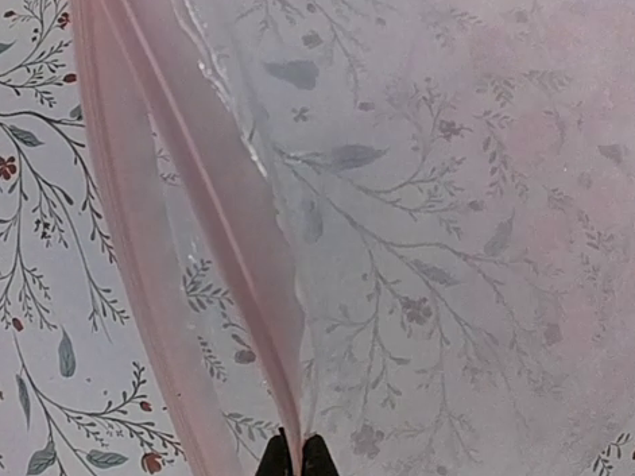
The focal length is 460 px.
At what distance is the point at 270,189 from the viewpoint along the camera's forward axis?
0.24 meters

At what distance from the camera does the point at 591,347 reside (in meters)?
0.25

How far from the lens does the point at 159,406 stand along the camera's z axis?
22.0 cm

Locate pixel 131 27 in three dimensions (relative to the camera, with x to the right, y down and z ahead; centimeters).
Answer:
(-11.3, -12.9, 24.5)

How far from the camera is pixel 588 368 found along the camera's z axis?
24.9cm

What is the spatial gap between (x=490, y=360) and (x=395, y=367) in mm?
56

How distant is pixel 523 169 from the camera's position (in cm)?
26.0

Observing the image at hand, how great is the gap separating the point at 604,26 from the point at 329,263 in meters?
0.29

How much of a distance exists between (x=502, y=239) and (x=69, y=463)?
0.907 ft

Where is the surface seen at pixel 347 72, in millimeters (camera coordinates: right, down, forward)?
(18, -96, 255)

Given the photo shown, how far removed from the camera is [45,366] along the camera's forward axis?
0.21m

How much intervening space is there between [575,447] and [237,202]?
0.26m

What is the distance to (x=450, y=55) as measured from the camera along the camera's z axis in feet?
0.87

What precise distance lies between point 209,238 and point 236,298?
0.03 meters

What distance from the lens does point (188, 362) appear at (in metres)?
0.23

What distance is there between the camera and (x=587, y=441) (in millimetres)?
243

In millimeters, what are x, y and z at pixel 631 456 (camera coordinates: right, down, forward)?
(220, 153, 245)

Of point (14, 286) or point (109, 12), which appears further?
point (109, 12)

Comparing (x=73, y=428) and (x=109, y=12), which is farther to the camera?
(x=109, y=12)

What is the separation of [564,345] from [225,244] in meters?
0.21
